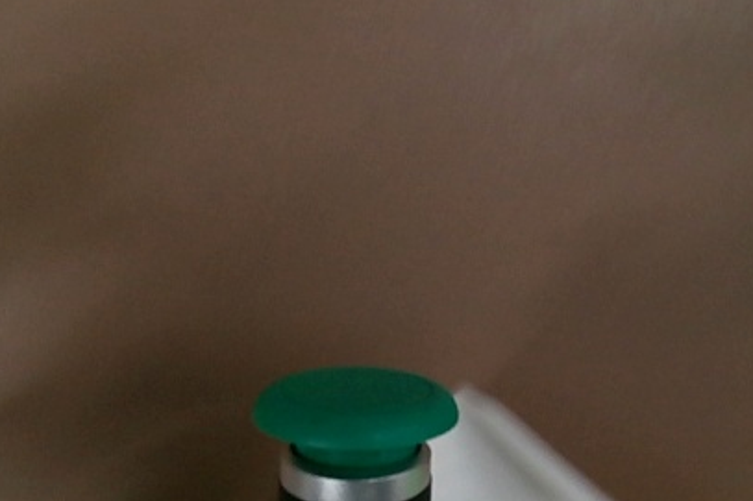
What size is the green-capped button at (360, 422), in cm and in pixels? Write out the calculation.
Actual span ~ 3.7 cm
Endpoints: (254, 422), (456, 422)
Apparent span = 456 - 254 = 202 px
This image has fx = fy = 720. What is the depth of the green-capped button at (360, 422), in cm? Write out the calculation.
Distance from the camera = focal length * actual span / apparent span = 720 * 3.7 / 202 = 13.2 cm
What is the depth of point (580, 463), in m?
0.314
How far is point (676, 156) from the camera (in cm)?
29.3
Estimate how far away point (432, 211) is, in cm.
29.4
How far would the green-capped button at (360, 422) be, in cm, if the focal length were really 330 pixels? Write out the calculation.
Distance from the camera = focal length * actual span / apparent span = 330 * 3.7 / 202 = 6.0 cm
